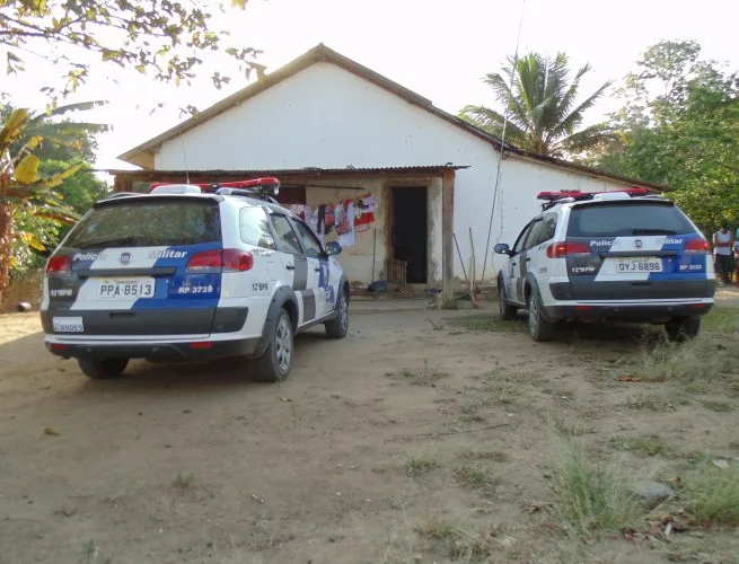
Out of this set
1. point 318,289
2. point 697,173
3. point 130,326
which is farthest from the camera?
point 697,173

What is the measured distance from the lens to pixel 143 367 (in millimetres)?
5973

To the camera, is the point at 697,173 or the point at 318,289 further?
the point at 697,173

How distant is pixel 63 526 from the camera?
8.79ft

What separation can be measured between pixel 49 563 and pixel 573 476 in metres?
2.24

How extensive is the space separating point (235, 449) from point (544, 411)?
2.14 m

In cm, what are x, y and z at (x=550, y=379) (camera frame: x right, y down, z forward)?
(156, 84, 525)

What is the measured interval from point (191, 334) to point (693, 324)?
5.20 m

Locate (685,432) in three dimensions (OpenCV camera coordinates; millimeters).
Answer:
(1964, 937, 3791)

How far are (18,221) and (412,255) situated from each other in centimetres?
874

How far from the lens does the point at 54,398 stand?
4824 mm

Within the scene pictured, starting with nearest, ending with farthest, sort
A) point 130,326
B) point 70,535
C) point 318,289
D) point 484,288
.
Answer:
point 70,535, point 130,326, point 318,289, point 484,288

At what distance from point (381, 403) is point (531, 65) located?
2051 centimetres

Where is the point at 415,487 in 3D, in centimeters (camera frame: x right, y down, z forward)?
(23, 102, 302)

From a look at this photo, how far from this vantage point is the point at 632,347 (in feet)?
21.7

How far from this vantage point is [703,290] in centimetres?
593

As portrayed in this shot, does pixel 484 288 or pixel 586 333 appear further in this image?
pixel 484 288

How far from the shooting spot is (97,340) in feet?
14.8

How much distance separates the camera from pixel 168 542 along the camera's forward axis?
8.32ft

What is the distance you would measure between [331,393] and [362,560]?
2596 mm

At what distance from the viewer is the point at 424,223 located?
1476cm

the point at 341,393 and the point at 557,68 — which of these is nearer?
the point at 341,393

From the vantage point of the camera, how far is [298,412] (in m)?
4.38
